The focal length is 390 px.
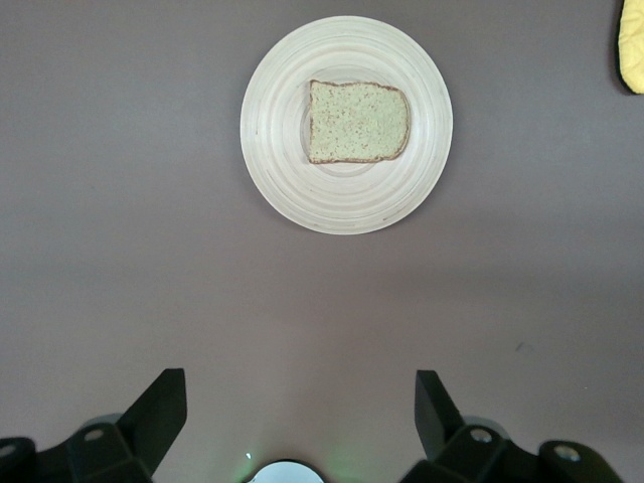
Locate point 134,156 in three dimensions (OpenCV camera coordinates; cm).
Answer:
(-30.3, -14.2, 61.5)

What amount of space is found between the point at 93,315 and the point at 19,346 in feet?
0.515

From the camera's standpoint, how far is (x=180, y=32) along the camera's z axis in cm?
57.5

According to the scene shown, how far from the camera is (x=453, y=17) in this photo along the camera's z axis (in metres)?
0.554

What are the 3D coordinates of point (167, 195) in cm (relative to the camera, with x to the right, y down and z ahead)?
(-25.3, -8.1, 62.5)

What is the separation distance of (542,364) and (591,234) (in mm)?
228

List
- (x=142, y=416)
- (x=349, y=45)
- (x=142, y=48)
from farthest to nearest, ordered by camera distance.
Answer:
1. (x=142, y=48)
2. (x=349, y=45)
3. (x=142, y=416)

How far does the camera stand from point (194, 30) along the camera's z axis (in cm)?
57.4

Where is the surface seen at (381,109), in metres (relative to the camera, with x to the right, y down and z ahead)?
(0.080, -0.193, 0.549)

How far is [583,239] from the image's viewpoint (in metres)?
0.604

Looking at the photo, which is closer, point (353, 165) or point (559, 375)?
point (353, 165)

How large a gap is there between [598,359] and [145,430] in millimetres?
745

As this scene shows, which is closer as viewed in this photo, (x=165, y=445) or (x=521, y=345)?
(x=165, y=445)

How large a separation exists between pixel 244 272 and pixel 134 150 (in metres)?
0.259

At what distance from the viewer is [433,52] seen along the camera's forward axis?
56.5 centimetres

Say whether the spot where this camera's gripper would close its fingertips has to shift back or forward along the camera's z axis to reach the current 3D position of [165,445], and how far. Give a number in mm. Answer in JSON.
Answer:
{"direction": "back", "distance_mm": 33}

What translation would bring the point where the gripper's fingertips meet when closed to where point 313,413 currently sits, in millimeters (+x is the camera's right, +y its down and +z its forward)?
(-11, 235, 527)

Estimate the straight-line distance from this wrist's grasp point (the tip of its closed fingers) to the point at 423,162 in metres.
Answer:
0.462

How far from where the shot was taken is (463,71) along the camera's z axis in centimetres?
56.8

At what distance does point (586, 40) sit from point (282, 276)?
0.565 m

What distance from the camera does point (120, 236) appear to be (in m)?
0.643

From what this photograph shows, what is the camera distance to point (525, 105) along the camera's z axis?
571 millimetres

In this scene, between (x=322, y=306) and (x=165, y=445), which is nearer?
(x=165, y=445)

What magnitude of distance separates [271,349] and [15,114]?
0.556 meters

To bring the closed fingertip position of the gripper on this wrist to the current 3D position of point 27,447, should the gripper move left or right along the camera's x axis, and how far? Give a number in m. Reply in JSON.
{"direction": "left", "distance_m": 0.065}

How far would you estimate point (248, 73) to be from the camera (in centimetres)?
58.5

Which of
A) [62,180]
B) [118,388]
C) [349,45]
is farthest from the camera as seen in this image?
[118,388]
